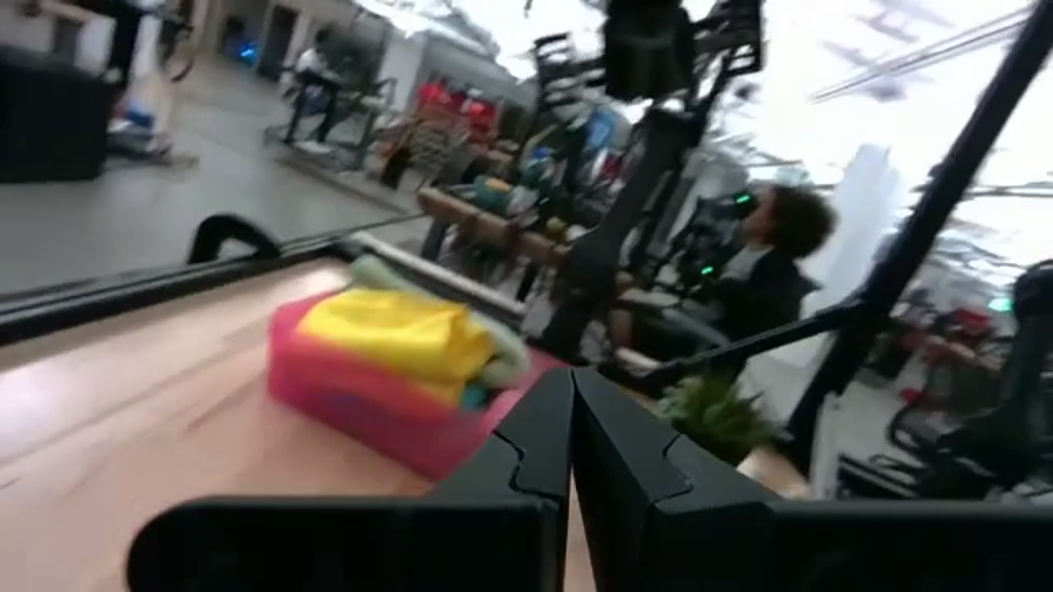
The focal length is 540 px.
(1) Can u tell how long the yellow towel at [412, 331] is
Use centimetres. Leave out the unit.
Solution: 14.1
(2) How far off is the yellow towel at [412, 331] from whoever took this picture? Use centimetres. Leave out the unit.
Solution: 41.1
